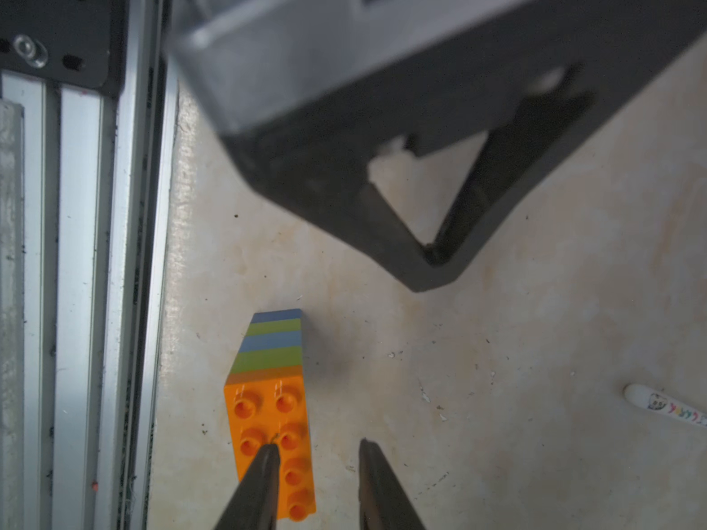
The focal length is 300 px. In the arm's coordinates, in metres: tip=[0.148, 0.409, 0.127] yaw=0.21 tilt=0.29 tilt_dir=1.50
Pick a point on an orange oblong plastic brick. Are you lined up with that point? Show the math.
Orange oblong plastic brick: at (265, 388)
Where the gripper would land: (308, 323)
Error right in the image ~ -0.019 m
Error up in the image ~ 0.009 m, ignoring height (the point only appears below the landing spot because of the viewpoint)
Image right, in the arm's axes = (cos(yaw), sin(yaw)) = (cos(0.21), sin(0.21)) = (0.978, 0.208)
Image up, in the arm's axes = (-sin(yaw), cos(yaw)) = (-0.208, 0.978)
Move = error right * image right + error up * image up = -0.019 * (0.978, 0.208) + 0.009 * (-0.208, 0.978) = (-0.020, 0.005) m
Target = tip + move = (0.148, 0.409) + (-0.020, 0.005) = (0.128, 0.414) m
Distance to move = sqrt((-0.020)**2 + 0.005**2) = 0.021 m
Lined up (within 0.02 m)? 0.021 >= 0.02, so no
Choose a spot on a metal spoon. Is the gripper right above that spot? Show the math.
Metal spoon: at (642, 396)
Where the gripper would land: (308, 323)
Error right in the image ~ 0.252 m
Error up in the image ~ -0.055 m
Image right, in the arm's axes = (cos(yaw), sin(yaw)) = (cos(0.21), sin(0.21)) = (0.978, 0.208)
Image up, in the arm's axes = (-sin(yaw), cos(yaw)) = (-0.208, 0.978)
Move = error right * image right + error up * image up = 0.252 * (0.978, 0.208) + (-0.055) * (-0.208, 0.978) = (0.258, -0.001) m
Target = tip + move = (0.148, 0.409) + (0.258, -0.001) = (0.406, 0.408) m
Distance to move = sqrt(0.258**2 + (-0.001)**2) = 0.258 m
Lined up (within 0.02 m)? 0.258 >= 0.02, so no
